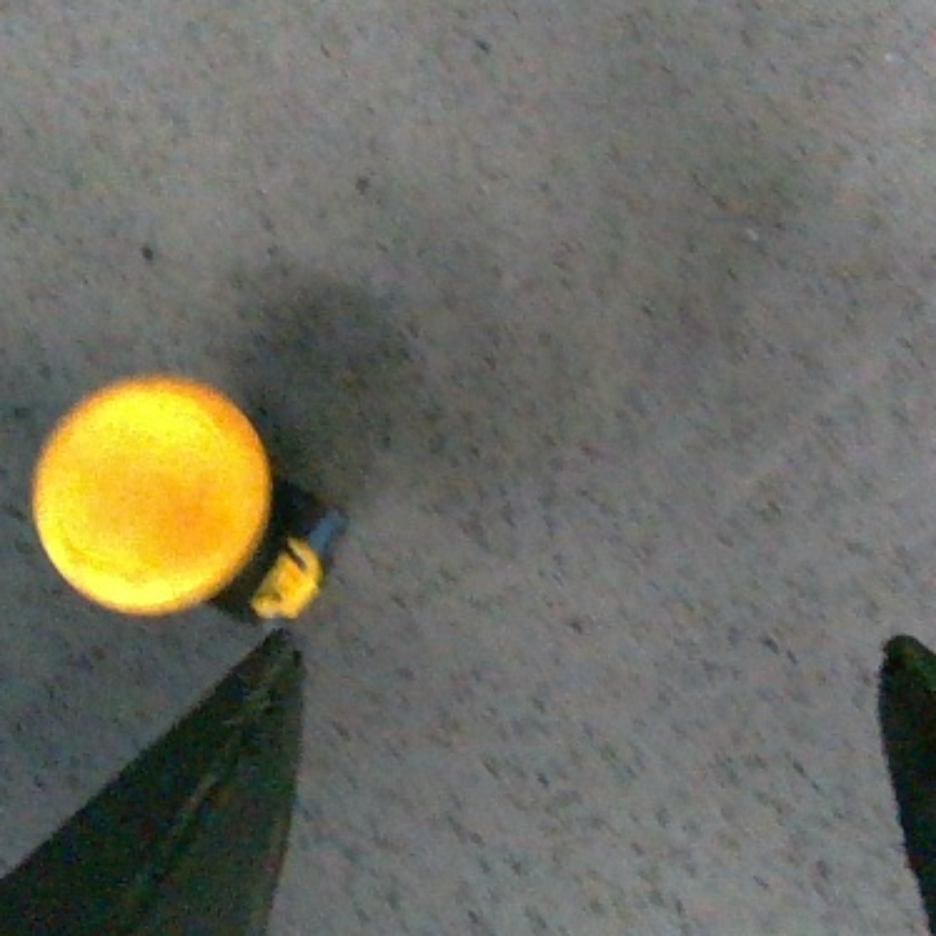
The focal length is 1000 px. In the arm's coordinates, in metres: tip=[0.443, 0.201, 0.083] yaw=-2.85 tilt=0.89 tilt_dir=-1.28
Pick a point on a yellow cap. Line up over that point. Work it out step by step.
Yellow cap: at (151, 484)
Where the gripper would land: (542, 745)
Gap right in the image ≈ -0.064 m
Gap up in the image ≈ 0.034 m
Image right, in the arm's axes = (cos(yaw), sin(yaw)) = (cos(-2.85), sin(-2.85)) = (-0.958, -0.287)
Image up, in the arm's axes = (-sin(yaw), cos(yaw)) = (0.287, -0.958)
Move = gap right * image right + gap up * image up = -0.064 * (-0.958, -0.287) + 0.034 * (0.287, -0.958) = (0.071, -0.014) m
Goal = tip + move = (0.443, 0.201) + (0.071, -0.014) = (0.514, 0.187) m
Length of the move = sqrt(0.071^2 + (-0.014)^2) = 0.072 m
Already lined up (within 0.02 m)? 0.072 >= 0.02, so no
